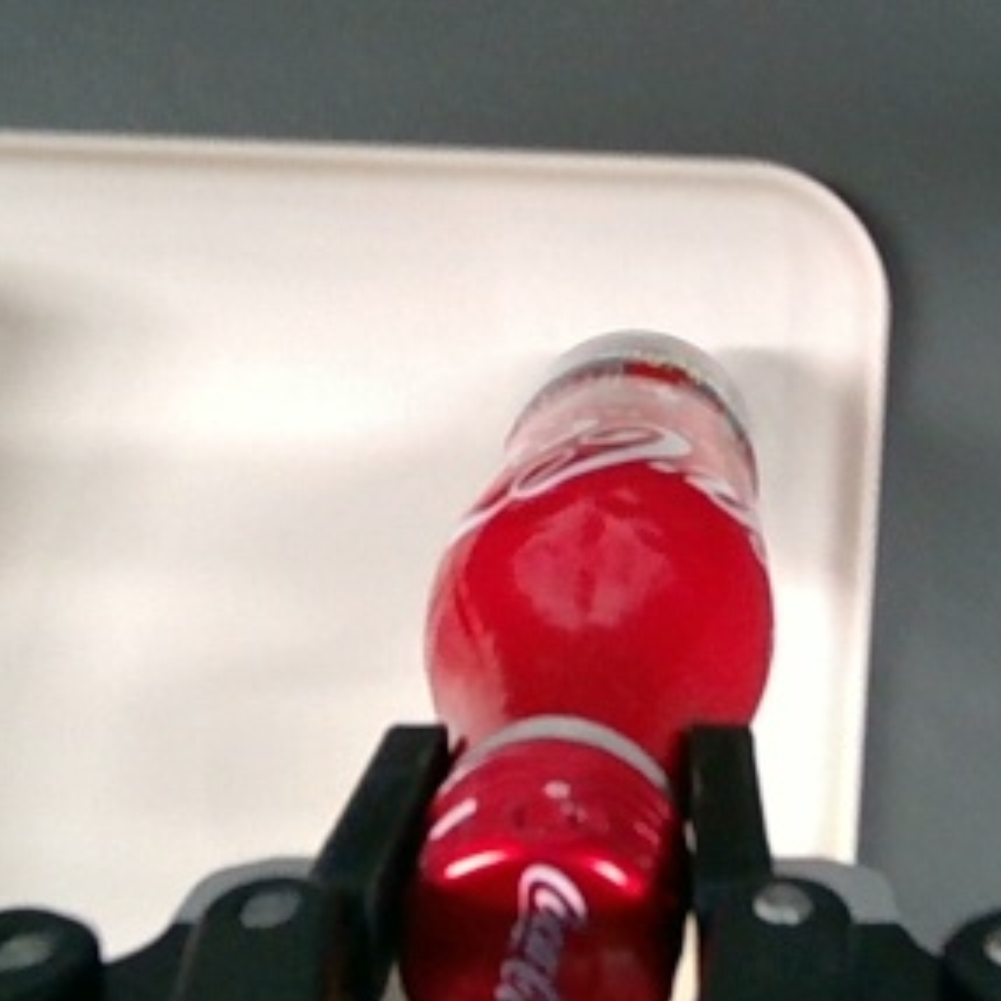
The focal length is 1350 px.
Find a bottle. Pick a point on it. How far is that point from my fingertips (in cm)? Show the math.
Where the fingertips would meet: pixel (548, 801), depth ≈ 15.5 cm
Bottle: pixel (603, 589), depth ≈ 16.8 cm
Forward = object depth − fingertip depth = 16.8 − 15.5 = 1.3 cm
Right of the fingertips ≈ 0.6 cm
Down from the fingertips ≈ -2.2 cm
Straight-line distance = √(forward² + right² + down²) = √(1.3² + 0.6² + (-2.2)²) = 2.6 cm
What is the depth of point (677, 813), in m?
0.13
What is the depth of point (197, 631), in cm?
35.7
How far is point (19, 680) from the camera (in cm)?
36.2
